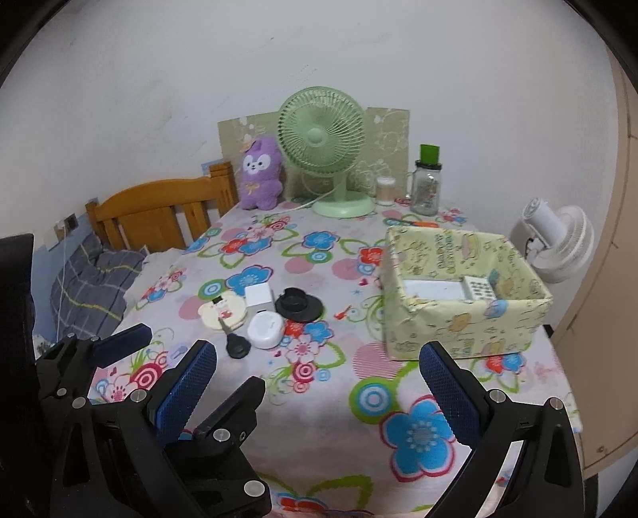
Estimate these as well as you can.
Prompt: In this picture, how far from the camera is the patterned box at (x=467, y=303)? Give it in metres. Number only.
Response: 0.193

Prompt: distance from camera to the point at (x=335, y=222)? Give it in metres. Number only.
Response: 0.580

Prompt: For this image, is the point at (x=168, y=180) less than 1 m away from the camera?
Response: yes

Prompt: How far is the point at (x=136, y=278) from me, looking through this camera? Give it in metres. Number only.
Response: 0.560

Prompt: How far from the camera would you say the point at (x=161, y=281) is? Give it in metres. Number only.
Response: 0.428

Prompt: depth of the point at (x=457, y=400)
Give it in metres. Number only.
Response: 0.069

